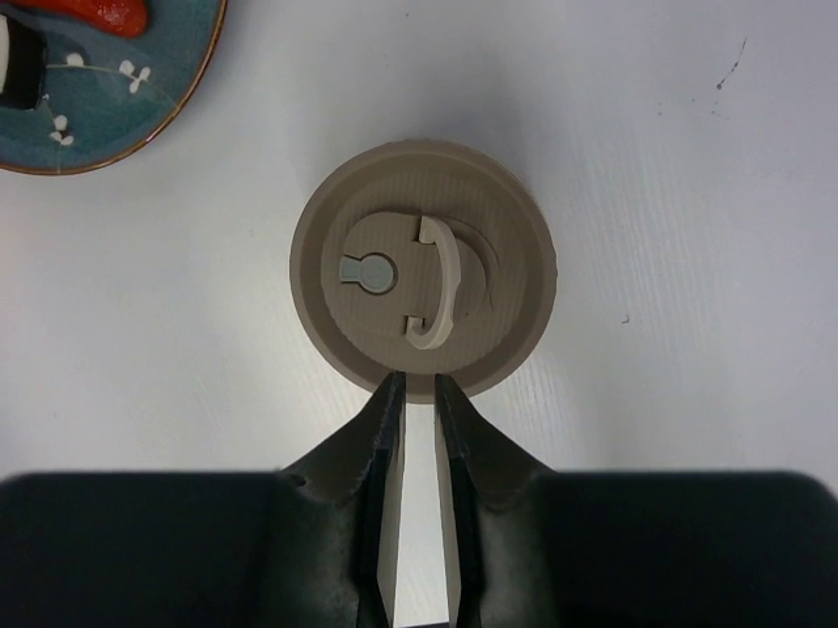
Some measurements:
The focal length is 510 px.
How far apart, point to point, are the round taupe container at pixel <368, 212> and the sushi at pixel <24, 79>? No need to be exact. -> 19 centimetres
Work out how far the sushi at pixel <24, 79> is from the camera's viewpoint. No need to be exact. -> 25 centimetres
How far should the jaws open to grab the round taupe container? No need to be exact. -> 11 centimetres
